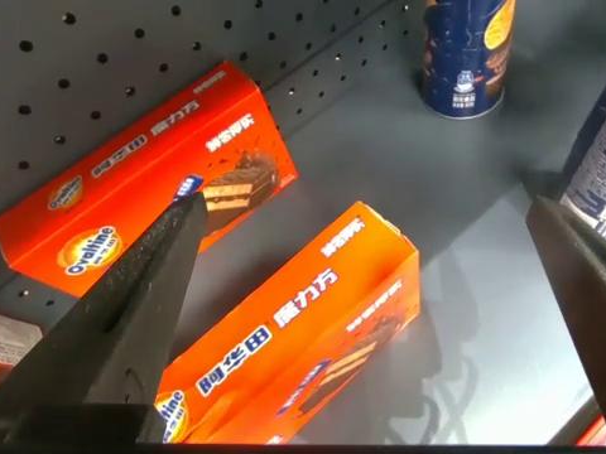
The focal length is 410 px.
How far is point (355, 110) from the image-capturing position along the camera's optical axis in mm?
350

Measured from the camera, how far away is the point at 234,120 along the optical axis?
255mm

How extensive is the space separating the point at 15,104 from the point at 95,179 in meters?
0.052

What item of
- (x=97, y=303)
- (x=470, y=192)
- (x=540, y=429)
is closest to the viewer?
(x=97, y=303)

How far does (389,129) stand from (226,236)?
0.514 feet

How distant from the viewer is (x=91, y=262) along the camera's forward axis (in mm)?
267

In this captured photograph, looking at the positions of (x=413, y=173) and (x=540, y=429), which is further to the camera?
(x=413, y=173)

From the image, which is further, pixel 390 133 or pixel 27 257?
pixel 390 133

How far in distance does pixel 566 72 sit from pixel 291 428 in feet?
1.141

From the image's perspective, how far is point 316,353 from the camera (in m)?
0.181

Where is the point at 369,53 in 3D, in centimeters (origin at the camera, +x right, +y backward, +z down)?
(5.7, -34.7, -14.7)

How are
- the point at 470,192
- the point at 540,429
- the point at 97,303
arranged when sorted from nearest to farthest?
1. the point at 97,303
2. the point at 540,429
3. the point at 470,192

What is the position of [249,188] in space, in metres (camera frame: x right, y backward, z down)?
(-0.038, -0.305, -0.028)

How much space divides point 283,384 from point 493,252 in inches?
6.83

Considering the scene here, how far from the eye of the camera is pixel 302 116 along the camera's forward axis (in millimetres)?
349

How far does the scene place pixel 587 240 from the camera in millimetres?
93

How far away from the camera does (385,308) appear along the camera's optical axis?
20.4 centimetres

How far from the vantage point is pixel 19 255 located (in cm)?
23.5

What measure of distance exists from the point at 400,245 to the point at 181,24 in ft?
0.595

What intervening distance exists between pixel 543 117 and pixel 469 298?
16.5 cm

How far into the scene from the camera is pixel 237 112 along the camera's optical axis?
0.253 meters

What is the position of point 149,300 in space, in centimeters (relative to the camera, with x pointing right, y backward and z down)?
(-3.2, -9.0, 1.6)
